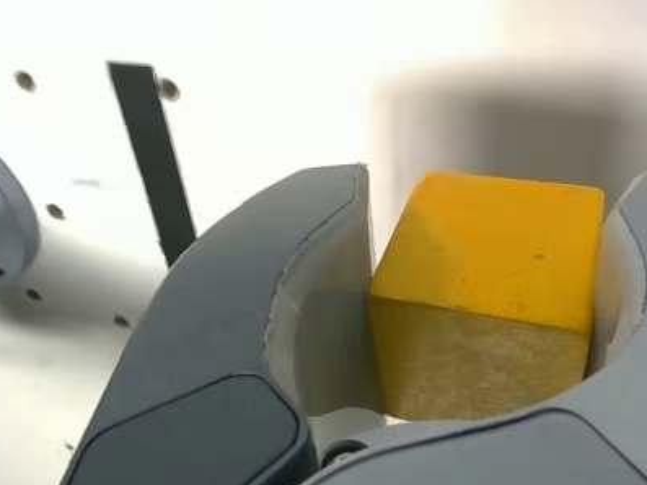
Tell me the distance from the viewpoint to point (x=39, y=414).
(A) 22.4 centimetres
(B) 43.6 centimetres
B
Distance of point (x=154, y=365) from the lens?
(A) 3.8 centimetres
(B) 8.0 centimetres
B
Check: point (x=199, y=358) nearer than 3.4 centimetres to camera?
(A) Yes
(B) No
B
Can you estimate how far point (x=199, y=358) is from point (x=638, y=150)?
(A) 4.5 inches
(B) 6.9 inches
B
